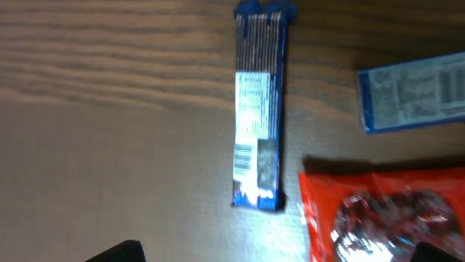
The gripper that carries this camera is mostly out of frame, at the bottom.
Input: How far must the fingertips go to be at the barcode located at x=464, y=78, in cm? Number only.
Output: 14.5
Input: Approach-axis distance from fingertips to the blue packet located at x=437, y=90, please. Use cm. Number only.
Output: 8.9
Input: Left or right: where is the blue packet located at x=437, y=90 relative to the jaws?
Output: right
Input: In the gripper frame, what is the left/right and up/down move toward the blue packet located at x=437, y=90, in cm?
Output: right: 9.3, then up: 3.6
